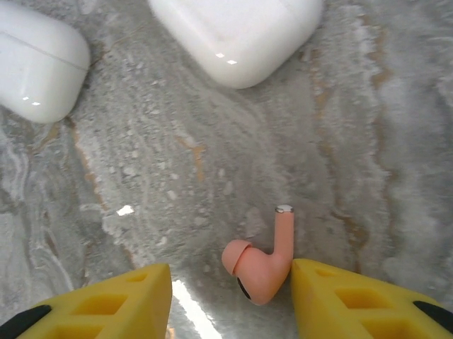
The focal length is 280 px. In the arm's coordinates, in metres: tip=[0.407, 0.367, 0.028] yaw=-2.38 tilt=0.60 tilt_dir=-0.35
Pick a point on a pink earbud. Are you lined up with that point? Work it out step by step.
Pink earbud: at (262, 272)
Going straight down, the gripper lands at: (231, 273)
Gap right in the picture ≈ 0.011 m
Gap up in the picture ≈ 0.002 m
Picture right, in the arm's axes = (cos(yaw), sin(yaw)) = (cos(-2.38), sin(-2.38)) = (-0.724, -0.690)
Picture up, in the arm's axes = (-sin(yaw), cos(yaw)) = (0.690, -0.724)
Move = gap right × picture right + gap up × picture up = 0.011 × (-0.724, -0.690) + 0.002 × (0.690, -0.724) = (-0.007, -0.009) m
New position = tip + move = (0.407, 0.367) + (-0.007, -0.009) = (0.400, 0.358) m
Distance to move = √((-0.007)² + (-0.009)²) = 0.011 m
Lined up (within 0.02 m)? 0.011 < 0.02, so yes
